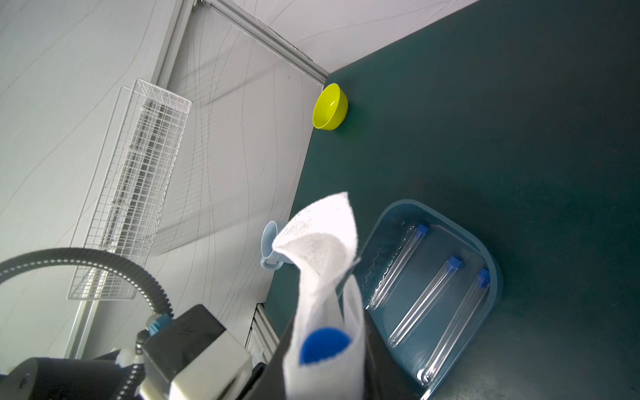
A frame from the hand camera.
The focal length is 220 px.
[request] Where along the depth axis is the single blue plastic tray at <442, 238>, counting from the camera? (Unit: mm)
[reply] The depth is 320 millimeters.
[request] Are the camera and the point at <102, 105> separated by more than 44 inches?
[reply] no
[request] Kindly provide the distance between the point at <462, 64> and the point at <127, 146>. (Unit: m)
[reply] Around 0.671 meters, point to point.
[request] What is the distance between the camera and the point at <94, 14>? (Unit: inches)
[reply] 17.3 inches or so.
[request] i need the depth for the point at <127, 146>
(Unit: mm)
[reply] Approximately 482 millimeters.
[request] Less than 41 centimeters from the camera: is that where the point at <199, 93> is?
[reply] no
